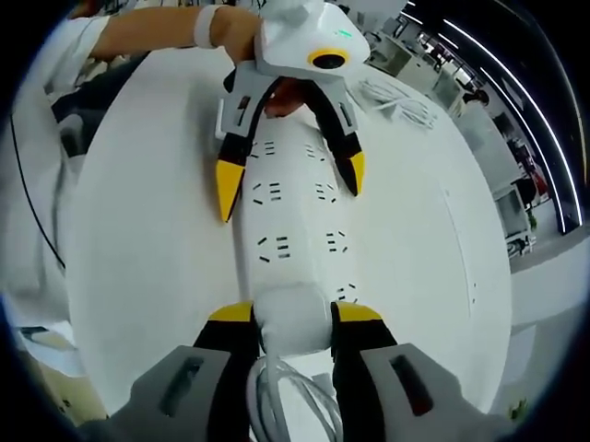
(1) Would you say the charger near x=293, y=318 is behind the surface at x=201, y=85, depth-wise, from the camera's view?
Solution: no
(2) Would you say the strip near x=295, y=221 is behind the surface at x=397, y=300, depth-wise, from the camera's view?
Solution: no
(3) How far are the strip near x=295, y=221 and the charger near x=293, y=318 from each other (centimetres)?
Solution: 8.1 centimetres
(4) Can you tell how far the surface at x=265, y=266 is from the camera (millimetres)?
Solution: 136 millimetres
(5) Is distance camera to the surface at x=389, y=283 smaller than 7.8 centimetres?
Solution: no
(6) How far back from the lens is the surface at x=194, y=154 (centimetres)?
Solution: 17.6 centimetres
